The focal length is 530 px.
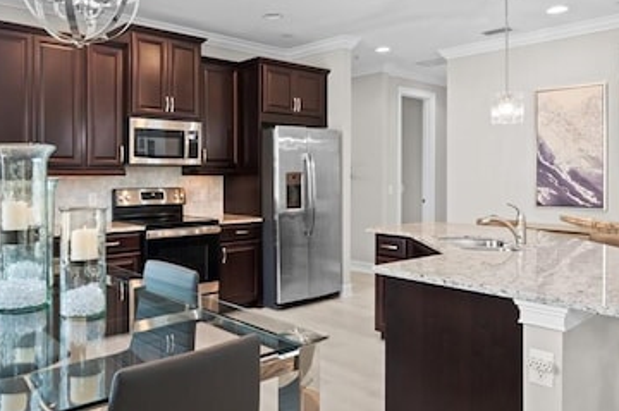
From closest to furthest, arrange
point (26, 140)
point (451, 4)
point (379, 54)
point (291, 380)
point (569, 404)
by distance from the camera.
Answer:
point (291, 380)
point (569, 404)
point (26, 140)
point (451, 4)
point (379, 54)

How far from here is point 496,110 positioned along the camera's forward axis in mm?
4422

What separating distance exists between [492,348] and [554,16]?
3785 millimetres

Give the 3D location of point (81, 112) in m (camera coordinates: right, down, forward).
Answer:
(-1.78, -0.72, 3.89)

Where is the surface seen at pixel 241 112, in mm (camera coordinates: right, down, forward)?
(-696, -935, 5260)

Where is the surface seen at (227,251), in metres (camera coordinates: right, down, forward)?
(-0.77, 0.42, 4.87)

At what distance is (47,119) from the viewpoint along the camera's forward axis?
367 centimetres

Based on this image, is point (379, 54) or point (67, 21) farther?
point (379, 54)

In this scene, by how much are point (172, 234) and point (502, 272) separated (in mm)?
2741

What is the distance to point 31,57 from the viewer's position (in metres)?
3.57

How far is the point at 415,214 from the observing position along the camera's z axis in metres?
8.10

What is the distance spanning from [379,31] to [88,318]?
14.7ft

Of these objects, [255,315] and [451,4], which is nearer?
[255,315]

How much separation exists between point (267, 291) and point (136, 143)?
1912 mm

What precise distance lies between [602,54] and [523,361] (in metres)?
4.03

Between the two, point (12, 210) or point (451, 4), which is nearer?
point (12, 210)

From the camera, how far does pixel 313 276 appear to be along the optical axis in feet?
17.6

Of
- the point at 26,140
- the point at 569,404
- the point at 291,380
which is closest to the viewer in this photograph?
the point at 291,380

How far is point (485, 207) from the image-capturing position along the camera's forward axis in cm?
596

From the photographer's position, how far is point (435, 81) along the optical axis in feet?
25.9

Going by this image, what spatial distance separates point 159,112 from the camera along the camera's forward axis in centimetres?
436

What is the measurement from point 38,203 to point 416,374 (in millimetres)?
1729

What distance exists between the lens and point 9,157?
1596 millimetres
